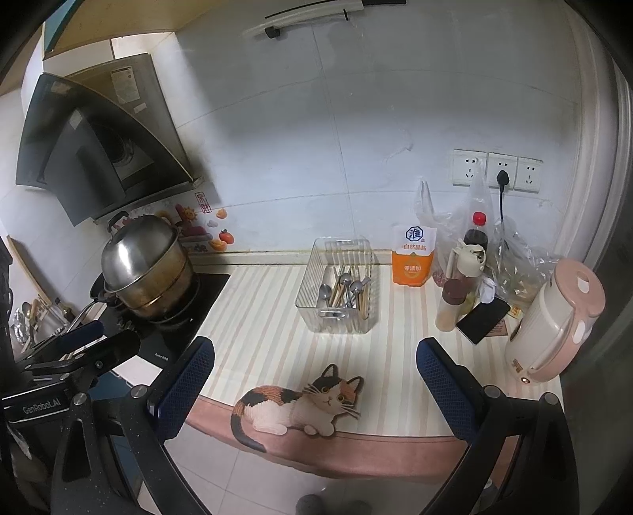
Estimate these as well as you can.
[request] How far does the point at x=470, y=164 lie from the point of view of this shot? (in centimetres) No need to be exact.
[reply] 44
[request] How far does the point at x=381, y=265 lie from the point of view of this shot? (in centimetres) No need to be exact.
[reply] 71
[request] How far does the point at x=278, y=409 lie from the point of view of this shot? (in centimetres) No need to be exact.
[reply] 46
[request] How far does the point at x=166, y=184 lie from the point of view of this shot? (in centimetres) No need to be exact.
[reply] 59
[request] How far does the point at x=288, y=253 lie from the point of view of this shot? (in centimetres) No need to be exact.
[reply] 78
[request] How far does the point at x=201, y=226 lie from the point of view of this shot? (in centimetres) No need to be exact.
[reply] 81
